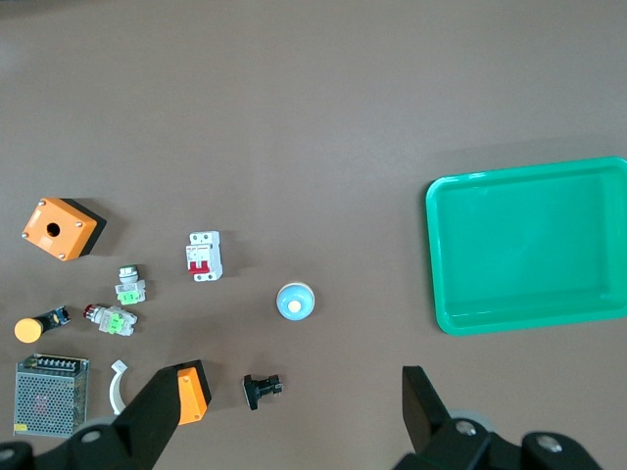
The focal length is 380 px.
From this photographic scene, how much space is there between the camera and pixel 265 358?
0.666 m

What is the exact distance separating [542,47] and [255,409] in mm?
781

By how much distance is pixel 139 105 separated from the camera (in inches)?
24.57

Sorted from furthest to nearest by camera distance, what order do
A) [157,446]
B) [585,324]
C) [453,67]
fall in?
1. [585,324]
2. [453,67]
3. [157,446]

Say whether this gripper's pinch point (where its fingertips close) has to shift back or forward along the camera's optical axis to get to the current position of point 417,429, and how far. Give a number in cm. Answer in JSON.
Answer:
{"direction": "back", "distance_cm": 3.8}

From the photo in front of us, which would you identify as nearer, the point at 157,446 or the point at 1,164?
the point at 157,446

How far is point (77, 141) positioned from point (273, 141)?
330 millimetres

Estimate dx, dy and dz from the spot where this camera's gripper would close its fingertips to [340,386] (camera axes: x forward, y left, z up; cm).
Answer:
(50.6, -5.5, -20.6)

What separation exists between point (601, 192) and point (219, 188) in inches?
25.13

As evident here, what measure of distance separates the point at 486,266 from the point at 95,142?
69.3cm

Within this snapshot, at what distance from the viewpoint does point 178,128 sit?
2.058 feet

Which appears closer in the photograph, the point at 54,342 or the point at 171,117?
the point at 171,117

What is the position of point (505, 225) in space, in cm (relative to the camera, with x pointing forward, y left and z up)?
(63.6, -31.9, 1.8)

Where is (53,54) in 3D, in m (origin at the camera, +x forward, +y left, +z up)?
(0.618, 0.431, 0.300)

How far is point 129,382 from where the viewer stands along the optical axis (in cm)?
67.4

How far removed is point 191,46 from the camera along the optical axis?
24.15 inches

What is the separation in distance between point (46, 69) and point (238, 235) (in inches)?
16.45

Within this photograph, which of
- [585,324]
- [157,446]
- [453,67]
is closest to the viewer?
[157,446]

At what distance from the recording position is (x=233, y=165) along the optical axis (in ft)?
2.076

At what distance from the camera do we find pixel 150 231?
646mm

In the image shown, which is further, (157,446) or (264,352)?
(264,352)

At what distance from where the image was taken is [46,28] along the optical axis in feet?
2.013

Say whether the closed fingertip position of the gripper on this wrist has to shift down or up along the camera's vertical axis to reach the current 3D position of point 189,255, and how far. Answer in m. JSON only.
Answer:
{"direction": "up", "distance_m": 0.031}

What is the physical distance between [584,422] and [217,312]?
67.8cm

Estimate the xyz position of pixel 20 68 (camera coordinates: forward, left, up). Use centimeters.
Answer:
(62.0, 48.8, 27.8)

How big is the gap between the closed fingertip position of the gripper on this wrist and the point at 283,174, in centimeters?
49.9

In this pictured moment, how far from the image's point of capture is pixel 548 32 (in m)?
0.604
